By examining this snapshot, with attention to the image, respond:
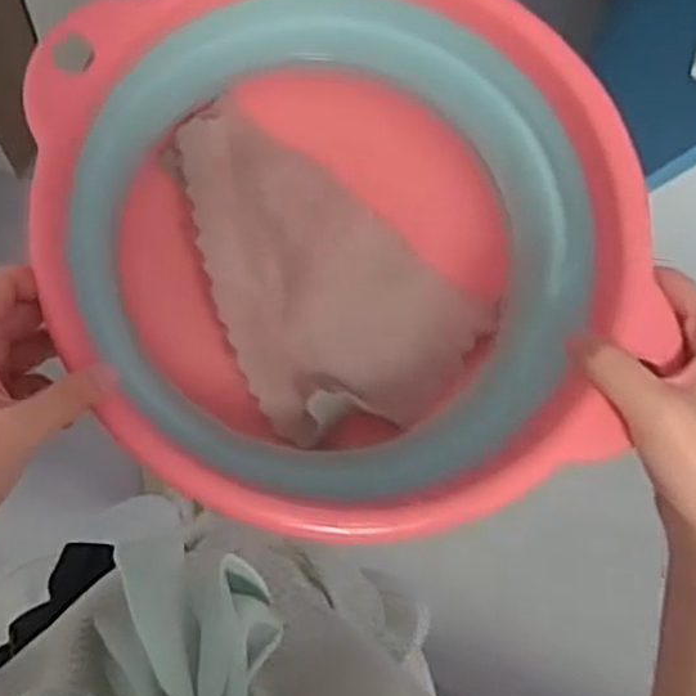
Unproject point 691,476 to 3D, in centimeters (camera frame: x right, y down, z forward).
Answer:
(12.8, 4.7, 36.9)

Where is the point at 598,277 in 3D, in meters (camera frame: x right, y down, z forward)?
(0.109, -0.035, 0.412)

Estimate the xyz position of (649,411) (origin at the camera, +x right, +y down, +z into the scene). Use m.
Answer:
(0.113, 0.022, 0.366)

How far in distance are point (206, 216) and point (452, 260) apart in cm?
13.7

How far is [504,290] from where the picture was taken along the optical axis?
462 mm

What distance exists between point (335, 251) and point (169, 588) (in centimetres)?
20.3

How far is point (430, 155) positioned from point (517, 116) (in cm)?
5.7

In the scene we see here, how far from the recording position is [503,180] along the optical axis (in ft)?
1.485

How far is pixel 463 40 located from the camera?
16.74 inches

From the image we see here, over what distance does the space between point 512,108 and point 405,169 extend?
2.70 inches

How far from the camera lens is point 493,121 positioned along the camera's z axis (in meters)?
0.442

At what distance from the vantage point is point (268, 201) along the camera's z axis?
0.442m

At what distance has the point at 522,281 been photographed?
45.0 centimetres

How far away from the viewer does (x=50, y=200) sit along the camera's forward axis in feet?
1.171

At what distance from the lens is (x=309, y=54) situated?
1.441 feet

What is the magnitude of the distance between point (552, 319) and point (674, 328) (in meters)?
0.052

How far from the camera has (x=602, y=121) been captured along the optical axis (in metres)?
0.401
